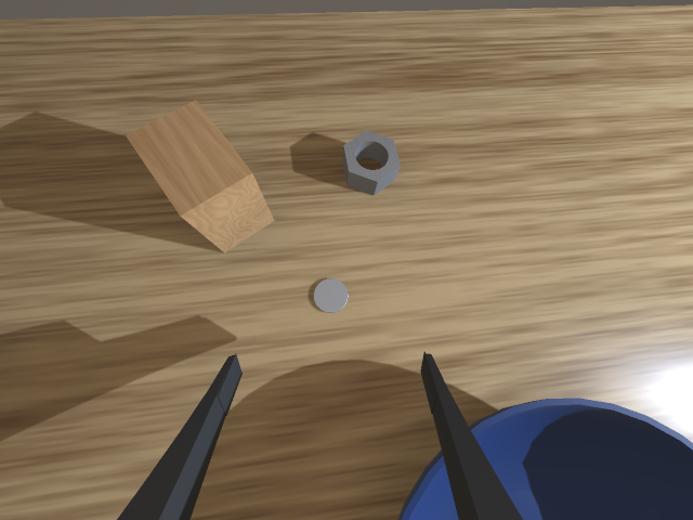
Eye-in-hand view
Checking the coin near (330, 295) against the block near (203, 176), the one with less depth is the block.
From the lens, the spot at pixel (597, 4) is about 1550 millimeters away.
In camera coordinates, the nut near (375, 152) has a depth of 223 millimeters.
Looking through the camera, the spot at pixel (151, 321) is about 189 millimeters away.
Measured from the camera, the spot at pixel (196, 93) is 240 millimeters away.
